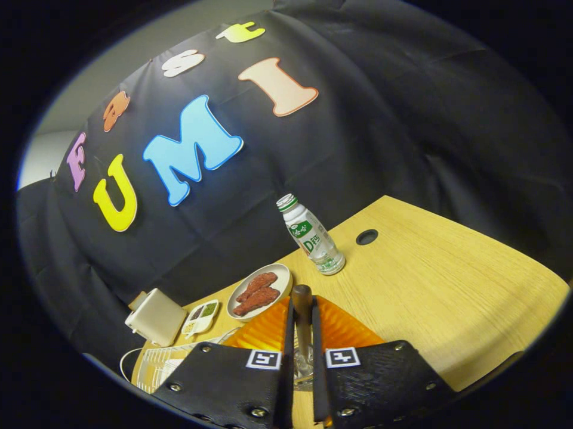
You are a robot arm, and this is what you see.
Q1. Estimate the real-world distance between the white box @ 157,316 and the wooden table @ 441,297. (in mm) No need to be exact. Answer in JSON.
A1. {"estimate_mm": 716}

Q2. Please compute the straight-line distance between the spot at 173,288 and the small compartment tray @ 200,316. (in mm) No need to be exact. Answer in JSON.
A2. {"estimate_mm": 301}

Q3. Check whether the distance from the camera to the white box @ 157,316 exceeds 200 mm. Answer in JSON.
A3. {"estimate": true}

